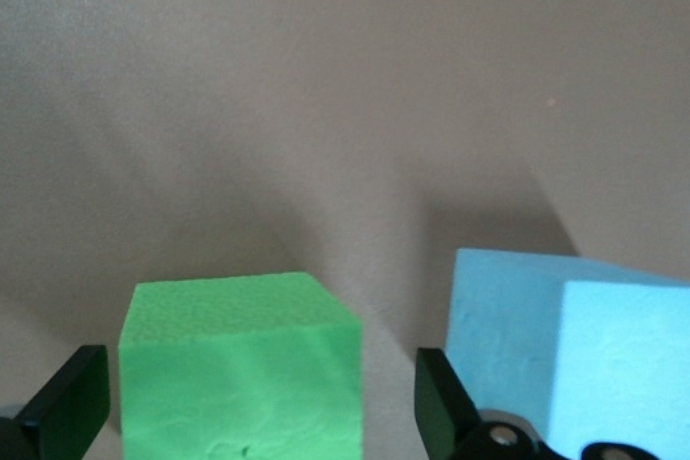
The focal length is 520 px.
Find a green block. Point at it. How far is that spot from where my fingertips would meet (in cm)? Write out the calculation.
Where the fingertips would meet: at (261, 376), depth ≈ 16.4 cm
Green block: at (241, 368), depth ≈ 12.1 cm
Forward = object depth - fingertip depth = 12.1 - 16.4 = -4.3 cm
Right of the fingertips ≈ -0.2 cm
Down from the fingertips ≈ -1.8 cm
Total distance = √(forward² + right² + down²) = √((-4.3)² + (-0.2)² + (-1.8)²) = 4.7 cm
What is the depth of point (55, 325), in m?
0.172
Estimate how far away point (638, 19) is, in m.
0.219
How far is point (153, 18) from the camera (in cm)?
17.4
